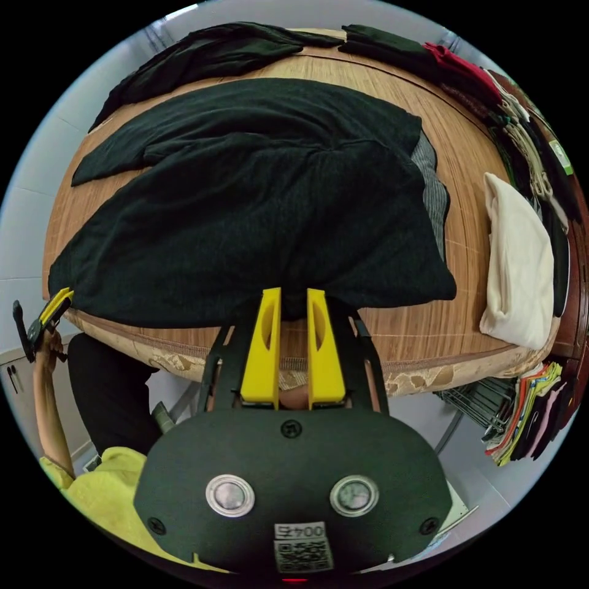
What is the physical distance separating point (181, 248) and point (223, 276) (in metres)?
0.070

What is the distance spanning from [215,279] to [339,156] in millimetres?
204

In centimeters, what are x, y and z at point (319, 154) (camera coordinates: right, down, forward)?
(2.7, -17.1, 15.9)

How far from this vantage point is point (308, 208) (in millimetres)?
166

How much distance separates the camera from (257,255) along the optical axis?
0.569 feet

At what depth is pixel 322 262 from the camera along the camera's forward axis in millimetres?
178

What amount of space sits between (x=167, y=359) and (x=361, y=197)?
1.118ft

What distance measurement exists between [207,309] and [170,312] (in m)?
0.059

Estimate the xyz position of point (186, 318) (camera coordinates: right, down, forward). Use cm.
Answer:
(-13.6, 2.4, 18.6)

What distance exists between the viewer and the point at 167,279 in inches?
7.04

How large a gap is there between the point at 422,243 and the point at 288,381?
24.3 centimetres

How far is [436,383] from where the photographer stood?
0.207 m

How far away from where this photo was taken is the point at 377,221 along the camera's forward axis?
0.563 ft

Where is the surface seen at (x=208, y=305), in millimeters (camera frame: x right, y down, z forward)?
(-102, 8, 183)

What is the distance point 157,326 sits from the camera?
0.633 ft

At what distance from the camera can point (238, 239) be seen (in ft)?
0.566

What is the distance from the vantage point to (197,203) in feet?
0.553

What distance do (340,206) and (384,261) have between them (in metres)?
0.079
